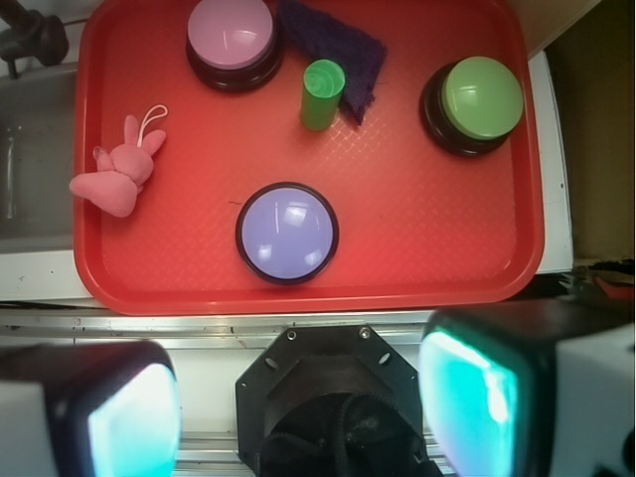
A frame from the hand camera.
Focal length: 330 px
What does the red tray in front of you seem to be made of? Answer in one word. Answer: Plastic
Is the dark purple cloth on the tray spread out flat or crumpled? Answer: It's crumpled.
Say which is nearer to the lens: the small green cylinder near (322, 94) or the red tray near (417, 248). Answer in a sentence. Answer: The nearer one is the small green cylinder.
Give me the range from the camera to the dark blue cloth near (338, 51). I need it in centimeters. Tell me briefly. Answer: Estimated at 27.6 cm.
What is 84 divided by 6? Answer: It's 14.
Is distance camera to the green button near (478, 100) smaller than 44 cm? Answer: yes
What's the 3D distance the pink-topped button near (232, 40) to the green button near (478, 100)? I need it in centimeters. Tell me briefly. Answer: Looks like 21.0 cm.
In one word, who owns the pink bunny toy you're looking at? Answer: Unknown
